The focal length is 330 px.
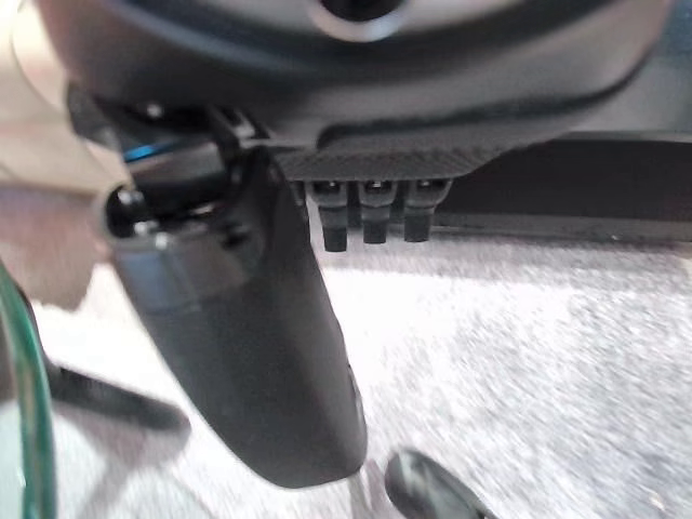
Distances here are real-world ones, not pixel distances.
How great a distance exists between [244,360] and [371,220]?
0.12 metres

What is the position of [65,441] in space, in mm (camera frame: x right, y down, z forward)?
(-398, 246, 467)

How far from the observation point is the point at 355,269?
55.3 centimetres

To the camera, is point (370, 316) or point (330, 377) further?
point (370, 316)

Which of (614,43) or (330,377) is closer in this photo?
(614,43)

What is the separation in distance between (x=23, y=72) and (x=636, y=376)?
2.970ft

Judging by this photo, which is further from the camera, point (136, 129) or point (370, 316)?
point (370, 316)

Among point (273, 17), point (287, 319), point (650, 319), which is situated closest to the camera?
point (273, 17)

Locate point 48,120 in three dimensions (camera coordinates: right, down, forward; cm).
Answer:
(-44.5, -22.7, 49.2)

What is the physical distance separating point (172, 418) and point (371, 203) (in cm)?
45.1

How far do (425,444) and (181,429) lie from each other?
0.33 meters

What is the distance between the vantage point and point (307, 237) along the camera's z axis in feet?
0.23

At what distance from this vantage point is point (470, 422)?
0.41 m

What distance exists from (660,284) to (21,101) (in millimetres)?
955

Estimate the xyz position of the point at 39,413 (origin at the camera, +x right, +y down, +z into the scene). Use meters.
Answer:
(-0.099, 0.047, 0.106)

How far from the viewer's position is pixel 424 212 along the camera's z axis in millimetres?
136

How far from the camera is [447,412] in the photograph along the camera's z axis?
0.42 m

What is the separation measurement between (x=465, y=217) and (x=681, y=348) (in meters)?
0.32

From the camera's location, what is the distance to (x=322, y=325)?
76 mm

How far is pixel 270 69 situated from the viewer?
0.147 ft

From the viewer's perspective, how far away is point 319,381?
0.253ft

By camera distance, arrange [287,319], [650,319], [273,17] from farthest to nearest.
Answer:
1. [650,319]
2. [287,319]
3. [273,17]

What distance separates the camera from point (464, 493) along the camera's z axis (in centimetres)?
35.3
